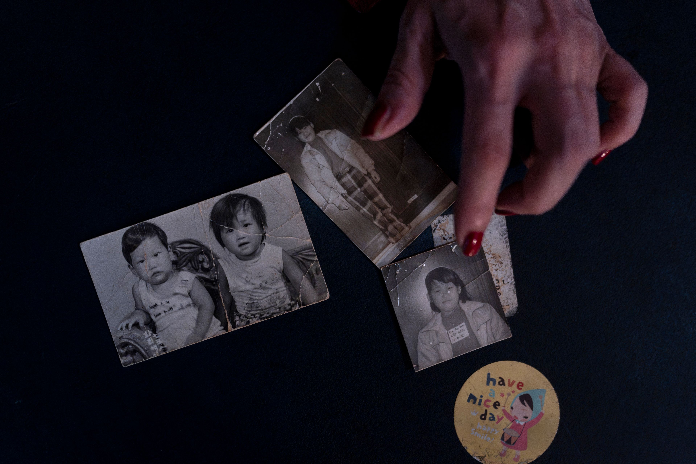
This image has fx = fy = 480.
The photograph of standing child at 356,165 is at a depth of 20.7 centimetres.
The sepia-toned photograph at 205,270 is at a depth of 20.6 centimetres.
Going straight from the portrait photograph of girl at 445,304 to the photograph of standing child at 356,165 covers 7.2 centimetres.
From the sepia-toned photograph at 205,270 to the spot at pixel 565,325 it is 15.9 centimetres.
